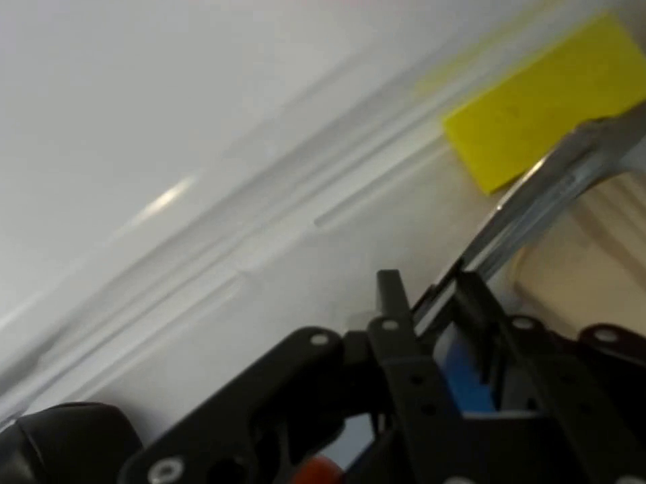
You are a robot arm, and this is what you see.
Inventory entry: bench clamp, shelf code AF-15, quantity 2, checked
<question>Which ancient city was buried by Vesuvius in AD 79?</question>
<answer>Pompeii was buried by the eruption of Vesuvius in AD 79, as was nearby Herculaneum.</answer>
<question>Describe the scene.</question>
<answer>A black gripper reaches in from the bottom, with a shiny metal object at its fingertips. A yellow block and a pale wooden piece with a curved edge are on the right. The background is a glossy white surface with long diagonal ridges.</answer>
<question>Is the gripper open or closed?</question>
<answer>The gripper looks mostly closed, with its fingers around a shiny metal object.</answer>
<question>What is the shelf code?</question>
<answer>The shelf code is AF-15.</answer>
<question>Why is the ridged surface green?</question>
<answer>It isn't green; it's white.</answer>
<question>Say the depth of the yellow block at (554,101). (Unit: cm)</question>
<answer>about 15.1 centimeters</answer>
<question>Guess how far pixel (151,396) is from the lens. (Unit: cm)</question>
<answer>about 22.1 centimeters</answer>
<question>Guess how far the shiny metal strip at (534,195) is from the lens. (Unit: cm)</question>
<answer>about 15.4 centimeters</answer>
